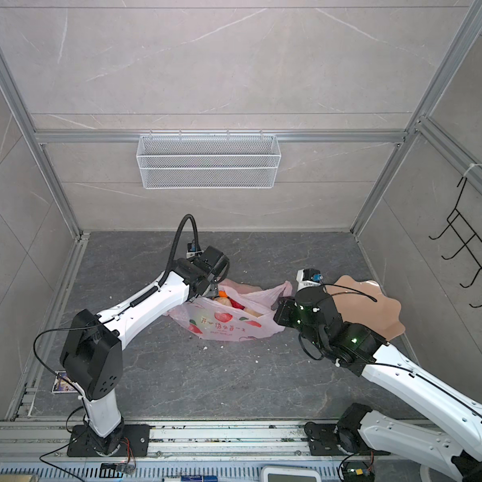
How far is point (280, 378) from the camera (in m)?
0.852
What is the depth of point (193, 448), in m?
0.745
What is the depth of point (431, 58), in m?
0.789
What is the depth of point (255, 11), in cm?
70.7
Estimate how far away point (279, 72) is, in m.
0.805
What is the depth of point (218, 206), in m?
1.172
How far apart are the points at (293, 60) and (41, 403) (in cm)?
116.0
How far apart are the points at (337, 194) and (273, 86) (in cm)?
49.1
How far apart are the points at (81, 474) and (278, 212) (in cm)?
105.4
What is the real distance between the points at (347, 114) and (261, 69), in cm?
31.5
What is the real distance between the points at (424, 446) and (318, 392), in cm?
32.6
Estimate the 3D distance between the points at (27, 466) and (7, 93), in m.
0.983
